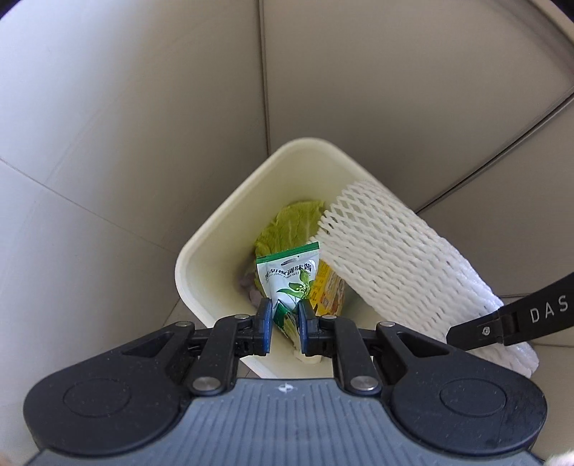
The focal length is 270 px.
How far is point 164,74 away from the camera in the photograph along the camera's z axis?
205 mm

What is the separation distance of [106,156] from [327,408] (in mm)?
270

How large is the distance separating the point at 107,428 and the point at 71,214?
0.248m

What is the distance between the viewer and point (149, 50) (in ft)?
0.554

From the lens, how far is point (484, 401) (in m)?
0.044

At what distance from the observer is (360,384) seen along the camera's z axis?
0.199 ft

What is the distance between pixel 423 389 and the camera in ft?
0.176

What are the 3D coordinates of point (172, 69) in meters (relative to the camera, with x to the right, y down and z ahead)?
(-0.113, -0.178, 0.209)

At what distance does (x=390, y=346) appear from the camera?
0.253 ft

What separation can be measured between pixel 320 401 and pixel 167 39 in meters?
0.286

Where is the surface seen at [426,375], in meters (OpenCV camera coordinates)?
(0.039, 0.036, 0.059)

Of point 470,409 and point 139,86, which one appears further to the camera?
point 139,86

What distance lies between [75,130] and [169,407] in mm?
228

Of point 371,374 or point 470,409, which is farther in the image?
point 371,374

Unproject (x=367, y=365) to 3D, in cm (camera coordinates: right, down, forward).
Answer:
(2.4, 3.5, 6.8)

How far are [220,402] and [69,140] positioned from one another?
9.15 inches

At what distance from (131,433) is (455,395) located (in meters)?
0.078

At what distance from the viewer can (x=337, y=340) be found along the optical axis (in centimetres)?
7.8

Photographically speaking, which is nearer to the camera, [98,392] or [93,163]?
[98,392]

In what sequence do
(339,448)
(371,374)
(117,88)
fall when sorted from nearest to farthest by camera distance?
(339,448), (371,374), (117,88)

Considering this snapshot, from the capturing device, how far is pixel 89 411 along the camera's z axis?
0.041 m

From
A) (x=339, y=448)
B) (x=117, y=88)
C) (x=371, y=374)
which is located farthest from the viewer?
(x=117, y=88)

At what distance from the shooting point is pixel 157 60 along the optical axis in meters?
0.185
